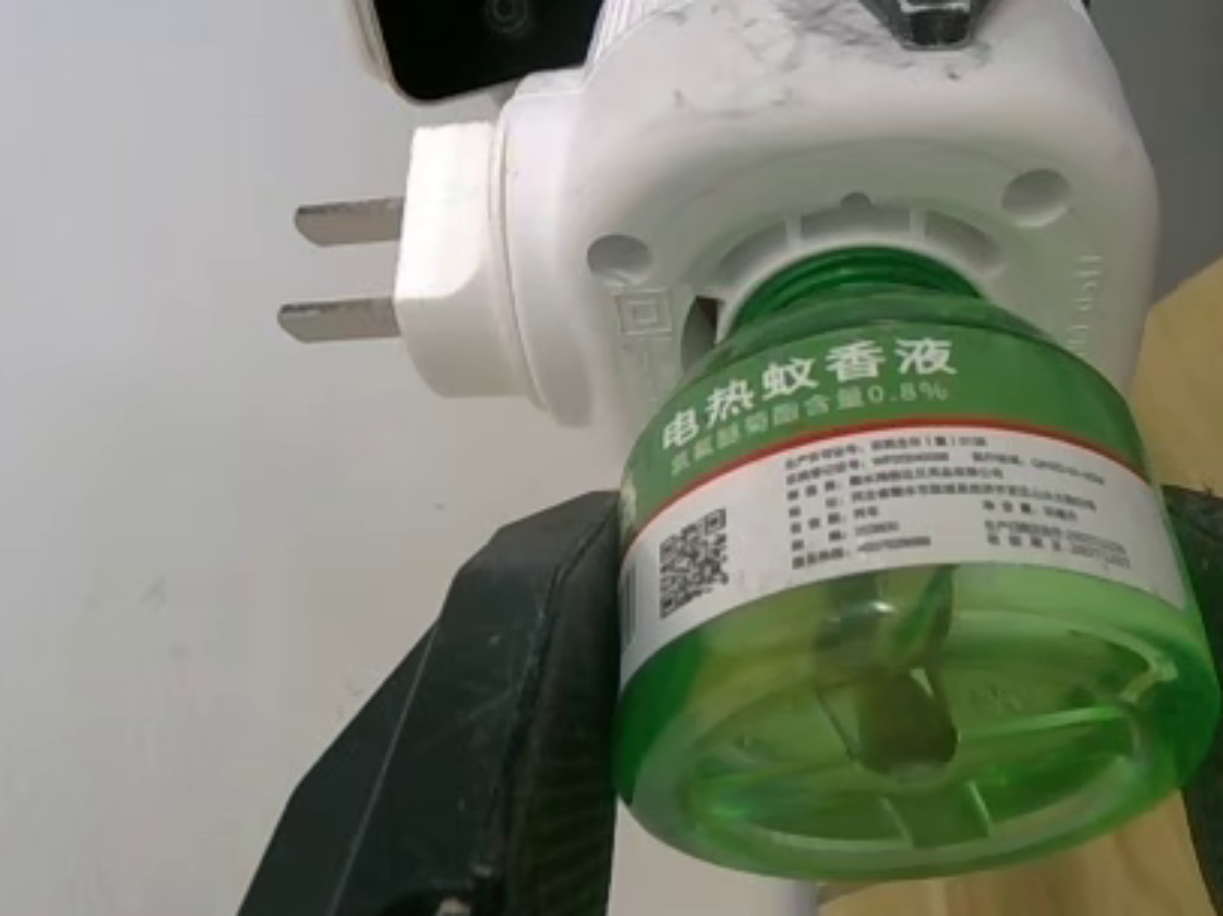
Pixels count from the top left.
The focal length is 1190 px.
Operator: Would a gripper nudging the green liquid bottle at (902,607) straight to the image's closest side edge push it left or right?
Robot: right
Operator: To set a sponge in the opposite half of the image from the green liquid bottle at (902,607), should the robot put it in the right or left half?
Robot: left
